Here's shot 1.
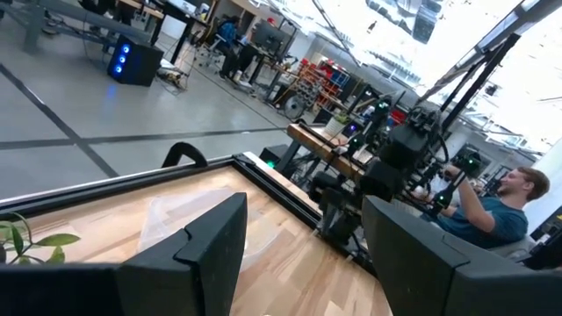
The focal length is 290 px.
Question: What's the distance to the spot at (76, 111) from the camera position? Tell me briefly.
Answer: Somewhere near 2.40 meters.

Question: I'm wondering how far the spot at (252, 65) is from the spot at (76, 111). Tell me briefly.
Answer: 3.55 meters

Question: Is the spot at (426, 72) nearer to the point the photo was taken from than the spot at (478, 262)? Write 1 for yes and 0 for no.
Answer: 0

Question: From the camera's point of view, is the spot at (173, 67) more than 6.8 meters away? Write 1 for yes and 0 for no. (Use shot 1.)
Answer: 0

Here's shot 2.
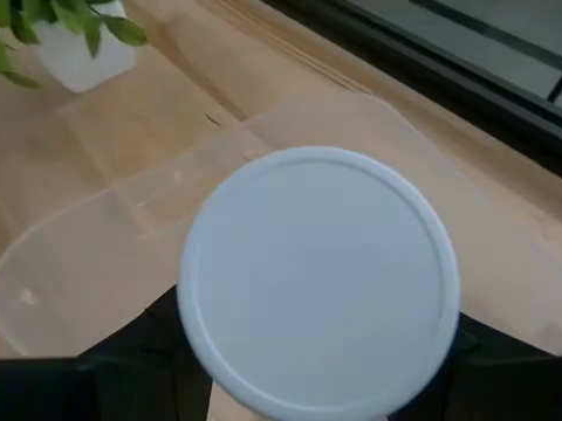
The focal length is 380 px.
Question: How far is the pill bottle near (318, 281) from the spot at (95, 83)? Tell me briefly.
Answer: That's roughly 0.28 meters.

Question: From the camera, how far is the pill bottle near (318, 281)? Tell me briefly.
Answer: About 0.06 meters.

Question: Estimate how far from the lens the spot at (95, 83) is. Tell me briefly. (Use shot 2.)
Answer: 0.27 meters or so.

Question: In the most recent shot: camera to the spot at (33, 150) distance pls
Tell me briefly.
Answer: 0.25 meters.

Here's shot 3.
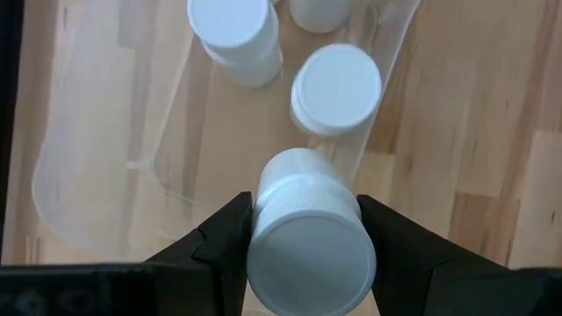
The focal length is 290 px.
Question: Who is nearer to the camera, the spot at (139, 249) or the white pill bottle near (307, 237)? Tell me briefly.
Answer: The white pill bottle near (307, 237) is the nearer one.

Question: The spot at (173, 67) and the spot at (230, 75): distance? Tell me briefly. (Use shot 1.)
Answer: Estimated: 1.26 meters.

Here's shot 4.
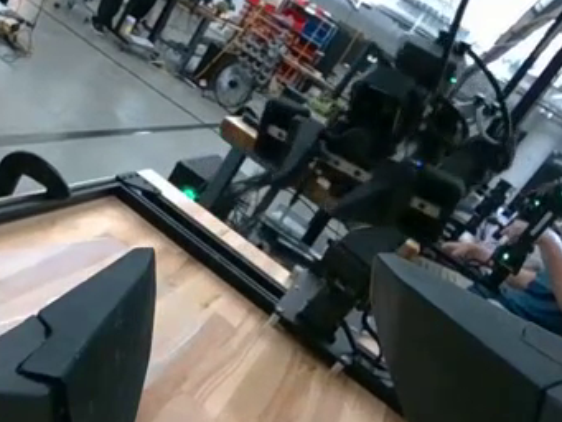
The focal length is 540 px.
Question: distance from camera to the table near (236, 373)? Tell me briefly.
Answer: Somewhere near 0.63 meters.

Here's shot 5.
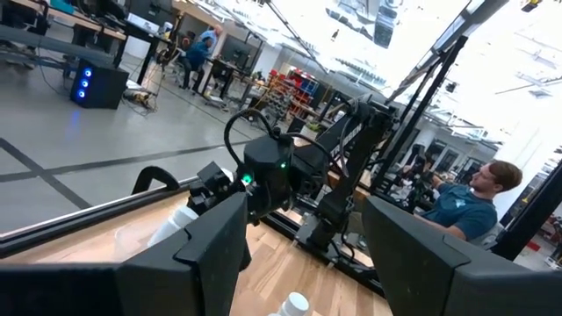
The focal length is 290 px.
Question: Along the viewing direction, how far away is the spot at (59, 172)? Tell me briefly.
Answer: Maybe 2.05 meters.

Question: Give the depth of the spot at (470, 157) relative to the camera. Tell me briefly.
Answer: It's 4.64 meters away.

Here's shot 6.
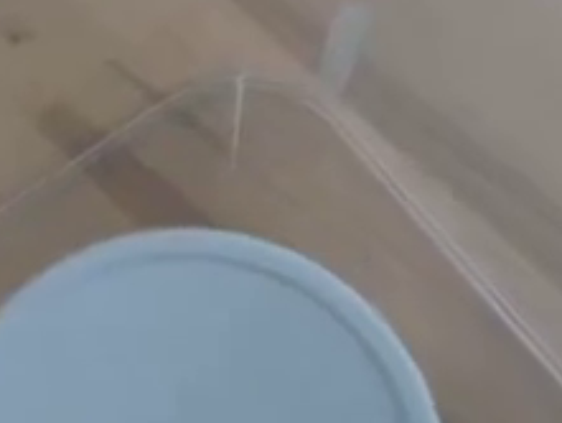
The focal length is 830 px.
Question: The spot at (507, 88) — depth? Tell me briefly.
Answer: 0.16 meters.

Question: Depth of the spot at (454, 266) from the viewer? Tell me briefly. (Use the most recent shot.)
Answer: Maybe 0.14 meters.

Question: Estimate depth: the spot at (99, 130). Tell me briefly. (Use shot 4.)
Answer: Somewhere near 3.63 meters.

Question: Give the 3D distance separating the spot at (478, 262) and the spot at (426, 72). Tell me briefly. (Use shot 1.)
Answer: Looks like 5.46 meters.

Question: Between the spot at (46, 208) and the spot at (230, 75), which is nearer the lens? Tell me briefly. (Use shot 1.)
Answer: The spot at (46, 208) is in front.

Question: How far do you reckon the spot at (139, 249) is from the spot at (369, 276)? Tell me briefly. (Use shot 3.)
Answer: Looks like 0.19 meters.

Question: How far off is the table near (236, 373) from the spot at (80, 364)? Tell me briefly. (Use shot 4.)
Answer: I get 0.59 meters.

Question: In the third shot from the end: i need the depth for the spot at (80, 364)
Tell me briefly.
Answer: Roughly 0.06 meters from the viewpoint.

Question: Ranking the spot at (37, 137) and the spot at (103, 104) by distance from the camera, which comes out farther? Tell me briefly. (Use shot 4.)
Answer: The spot at (103, 104), by depth.

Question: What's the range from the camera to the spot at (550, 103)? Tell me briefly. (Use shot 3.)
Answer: I'd estimate 0.19 meters.

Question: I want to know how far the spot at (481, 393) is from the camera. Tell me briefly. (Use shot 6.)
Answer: 0.14 meters or so.

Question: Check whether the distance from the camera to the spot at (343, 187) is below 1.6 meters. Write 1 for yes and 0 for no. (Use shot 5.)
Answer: 1

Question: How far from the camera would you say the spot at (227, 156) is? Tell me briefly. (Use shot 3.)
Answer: Around 0.21 meters.

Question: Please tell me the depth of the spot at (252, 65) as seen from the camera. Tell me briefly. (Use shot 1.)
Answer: About 5.45 meters.

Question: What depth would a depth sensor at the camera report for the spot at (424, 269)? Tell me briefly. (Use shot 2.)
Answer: About 0.06 meters.

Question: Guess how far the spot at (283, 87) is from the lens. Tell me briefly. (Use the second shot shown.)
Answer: Looks like 0.26 meters.

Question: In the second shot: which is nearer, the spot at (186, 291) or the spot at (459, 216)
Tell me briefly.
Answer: The nearer one is the spot at (186, 291).

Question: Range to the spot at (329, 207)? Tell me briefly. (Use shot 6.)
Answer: About 0.15 meters.

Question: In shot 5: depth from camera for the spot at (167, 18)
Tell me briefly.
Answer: Depth: 4.11 meters.

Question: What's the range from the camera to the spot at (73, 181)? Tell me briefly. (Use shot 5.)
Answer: It's 2.03 meters away.

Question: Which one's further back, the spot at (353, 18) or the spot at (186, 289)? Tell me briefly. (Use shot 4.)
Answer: The spot at (353, 18) is more distant.

